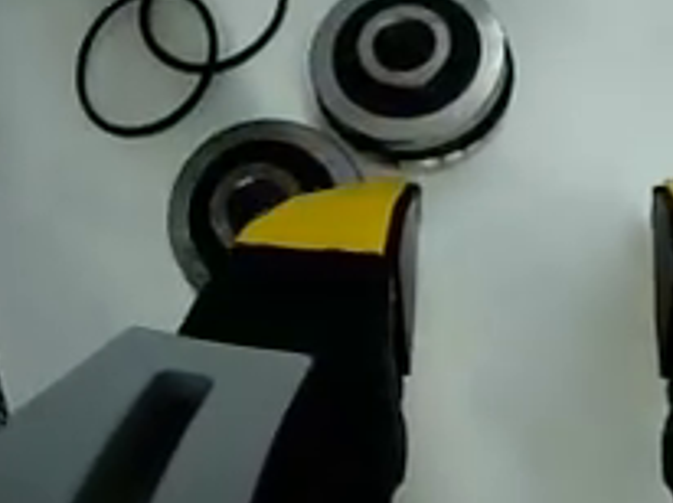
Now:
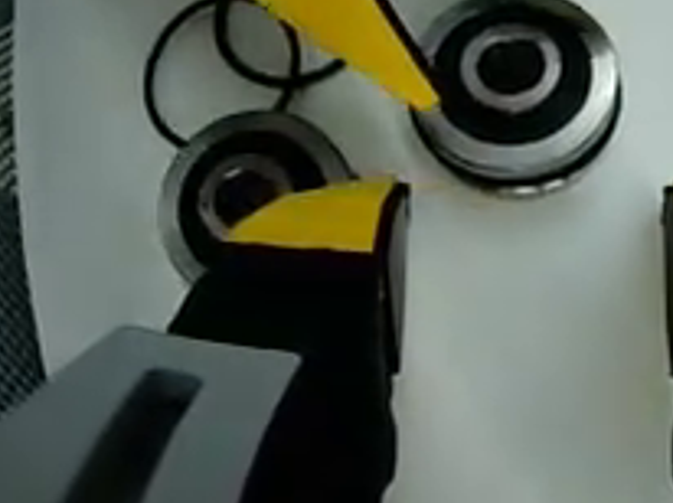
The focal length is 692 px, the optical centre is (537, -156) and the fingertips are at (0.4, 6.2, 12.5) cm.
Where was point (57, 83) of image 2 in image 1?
out of view
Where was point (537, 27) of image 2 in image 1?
[431, 9]
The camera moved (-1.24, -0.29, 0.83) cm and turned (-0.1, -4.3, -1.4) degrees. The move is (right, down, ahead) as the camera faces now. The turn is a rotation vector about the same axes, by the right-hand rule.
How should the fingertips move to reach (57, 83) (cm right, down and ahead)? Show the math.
Match in image 1: out of view, so can't triangulate
Depth: about 14.3 cm
Right of the camera: about -12.7 cm
Down from the camera: about 6.3 cm
Offset = (right, down, depth) - fingertips = (-12.7, 6.3, 14.3) - (0.4, 6.2, 12.5) = (-13.1, 0.1, 1.8) cm
Is that point where the fingertips would close? no
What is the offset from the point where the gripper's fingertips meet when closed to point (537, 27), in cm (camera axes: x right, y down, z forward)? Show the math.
Match in image 1: (431, 9)
Lens distortion: small
Without the rotation = (431, 9) rotated by (0.1, 4.3, 1.4) degrees = (480, 4)
Disparity in x = 480 - 537 = -57 px
Pixels from centre = 480 - 537 = -57 px
Depth = (focal length * move right - pixels from centre * move ahead) / disparity = (692 * (-1.24) - (-57) * 0.83) / (-57) = (-858.08 - (-47.31)) / (-57) = -810.77 / (-57) = 14.2 cm
Right of the camera = (x - centre x) * depth / focal length = (537 - 537) * 14.2 / 692 = 0.0 cm
Down from the camera = (y - centre y) * depth / focal length = (27 - (-156)) * 14.2 / 692 = 3.8 cm
Offset = (right, down, depth) - fingertips = (0.0, 3.8, 14.2) - (0.4, 6.2, 12.5) = (-0.4, -2.4, 1.7) cm
Is that point where the fingertips would close? no
